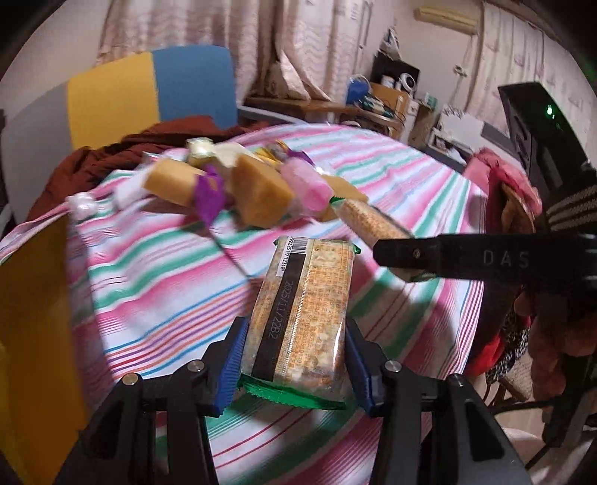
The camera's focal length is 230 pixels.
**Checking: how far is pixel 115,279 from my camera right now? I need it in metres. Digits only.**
0.176

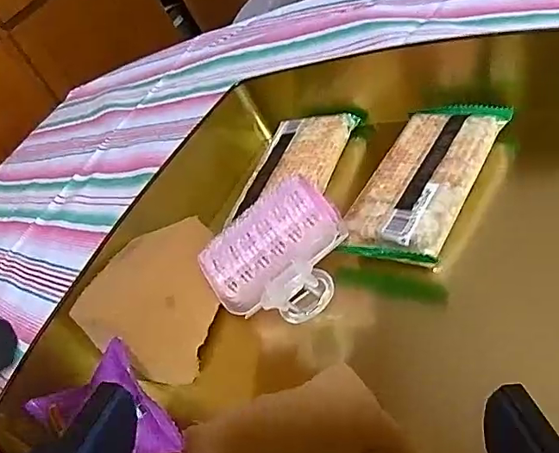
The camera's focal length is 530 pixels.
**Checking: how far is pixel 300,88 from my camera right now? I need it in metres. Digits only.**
0.341

